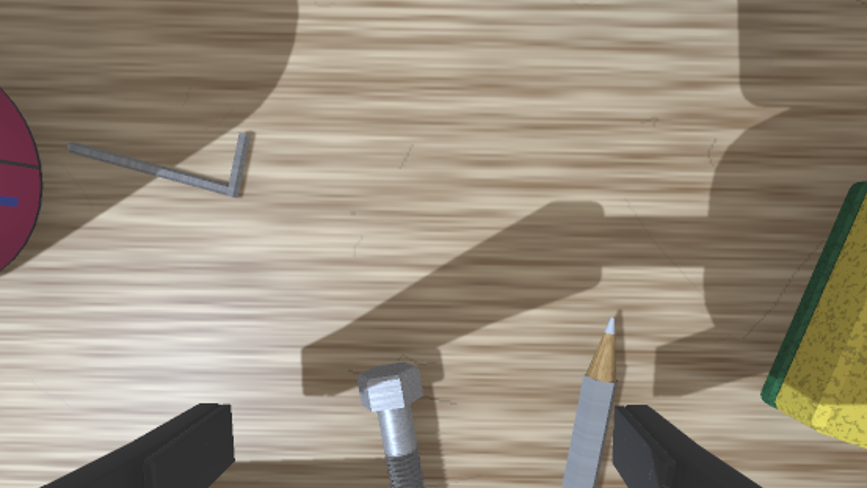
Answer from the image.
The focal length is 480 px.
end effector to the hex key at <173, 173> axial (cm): 2.6
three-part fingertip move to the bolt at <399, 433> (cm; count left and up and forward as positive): 0.8, -0.7, 1.5
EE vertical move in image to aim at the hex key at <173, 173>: up
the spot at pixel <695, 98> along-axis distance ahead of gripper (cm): 2.9
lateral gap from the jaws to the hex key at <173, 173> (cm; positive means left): 7.1
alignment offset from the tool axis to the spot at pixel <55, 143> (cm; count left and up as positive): 10.6, 7.4
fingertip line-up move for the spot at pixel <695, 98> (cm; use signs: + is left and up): -7.5, 8.6
